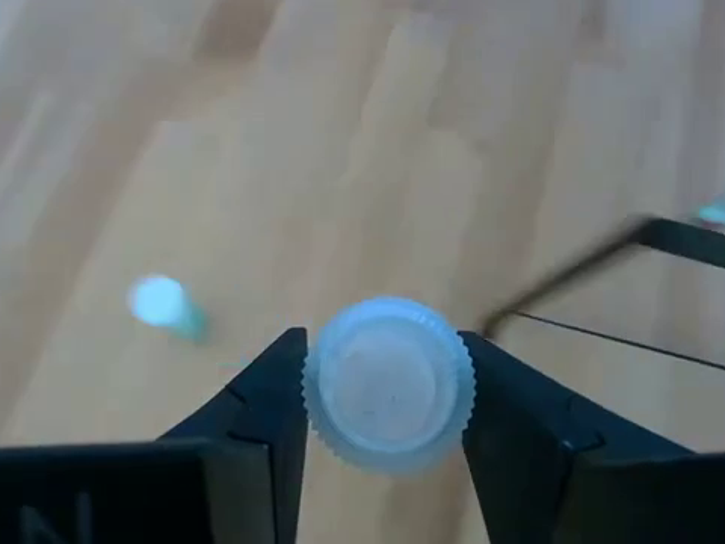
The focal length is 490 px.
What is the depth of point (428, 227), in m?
0.342
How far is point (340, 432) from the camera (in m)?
0.091
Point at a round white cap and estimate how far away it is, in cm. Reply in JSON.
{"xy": [388, 372], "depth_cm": 9.5}
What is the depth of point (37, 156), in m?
0.349
